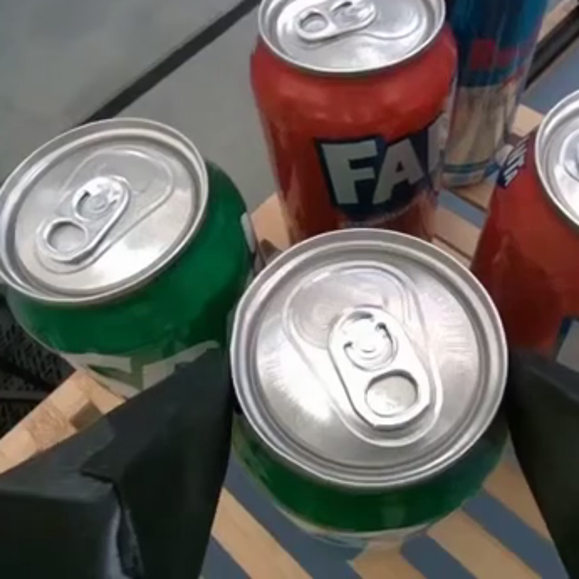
### If the lens is focused on the green can located at 121,235, should I tell the photographer to turn the focus nearer or farther to sharpen the blue can located at 479,141? Format: JSON
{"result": "farther"}

### If the green can located at 121,235 were nudged away from the picture's centre line, which way would it travel, right or left? Format: JSON
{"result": "left"}

### Were the green can located at 121,235 and the blue can located at 479,141 swapped, would the camera then see the blue can located at 479,141 to the right or left of the green can located at 121,235? Format: JSON
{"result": "left"}

### Picture a shutter sliding up over the image from the bottom. Which gets covered first: the green can located at 121,235 or the blue can located at 479,141? Format: JSON
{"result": "the green can"}

### Swinging the camera to the right, is the blue can located at 479,141 lost from view later or earlier than the middle of the current shot? Format: JSON
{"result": "later"}

### Considering only the blue can located at 479,141 and the green can located at 121,235, is the green can located at 121,235 in the foreground or the background? Format: JSON
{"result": "the foreground"}

